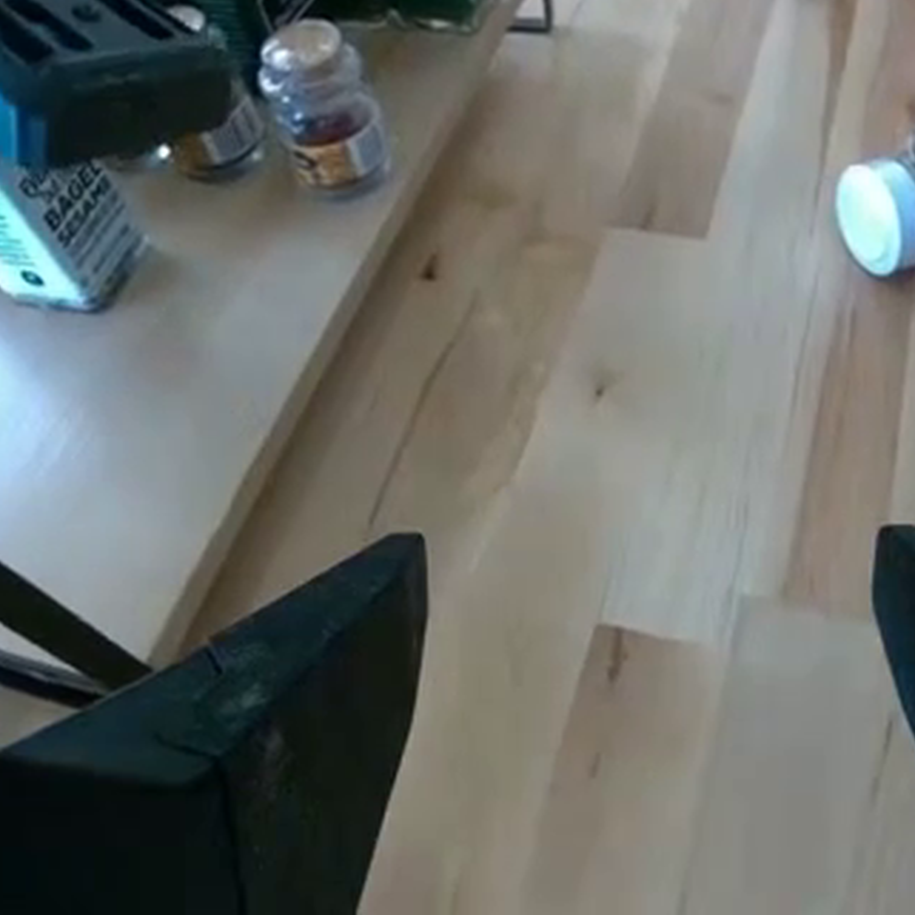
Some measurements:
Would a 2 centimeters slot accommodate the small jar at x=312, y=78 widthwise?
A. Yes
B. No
B
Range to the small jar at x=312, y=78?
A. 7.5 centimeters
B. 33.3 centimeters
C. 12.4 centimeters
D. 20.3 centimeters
B
